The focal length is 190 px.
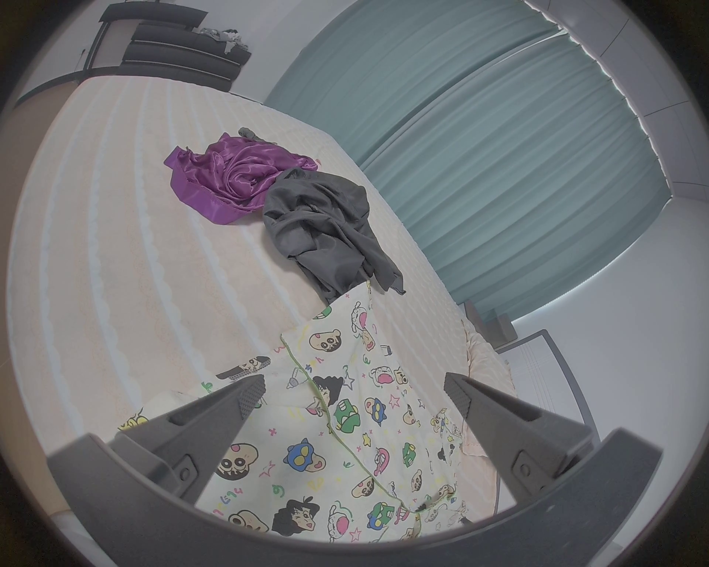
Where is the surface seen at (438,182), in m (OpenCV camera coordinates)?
(0.624, -0.732, 1.218)

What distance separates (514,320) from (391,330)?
59.06 inches

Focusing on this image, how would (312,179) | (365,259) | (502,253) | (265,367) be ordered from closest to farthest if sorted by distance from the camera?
(265,367)
(312,179)
(365,259)
(502,253)

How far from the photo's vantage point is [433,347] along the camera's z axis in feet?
1.87

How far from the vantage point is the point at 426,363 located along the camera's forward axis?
1.604 feet

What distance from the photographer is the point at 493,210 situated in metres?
1.11

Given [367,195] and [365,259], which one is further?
[367,195]

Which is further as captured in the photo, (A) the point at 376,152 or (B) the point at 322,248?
(A) the point at 376,152

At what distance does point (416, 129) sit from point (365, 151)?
1.427ft

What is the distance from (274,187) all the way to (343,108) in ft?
5.64

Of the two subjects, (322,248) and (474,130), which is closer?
(322,248)

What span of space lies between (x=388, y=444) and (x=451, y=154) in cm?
159.6

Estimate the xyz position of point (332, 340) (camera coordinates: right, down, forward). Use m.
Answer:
(-0.032, 0.087, 0.285)

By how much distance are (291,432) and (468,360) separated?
32.41 inches

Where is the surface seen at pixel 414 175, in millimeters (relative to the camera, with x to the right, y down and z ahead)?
(460, -806, 1276)

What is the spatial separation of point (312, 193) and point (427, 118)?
4.670 feet

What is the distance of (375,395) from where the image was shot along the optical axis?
0.31 meters

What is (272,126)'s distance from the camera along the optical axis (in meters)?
0.59

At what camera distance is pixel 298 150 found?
0.62 metres

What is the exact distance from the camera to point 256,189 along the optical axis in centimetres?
29.7

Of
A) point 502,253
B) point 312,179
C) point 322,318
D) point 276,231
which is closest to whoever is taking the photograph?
point 276,231

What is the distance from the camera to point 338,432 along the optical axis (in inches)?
8.68

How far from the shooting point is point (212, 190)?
258 millimetres
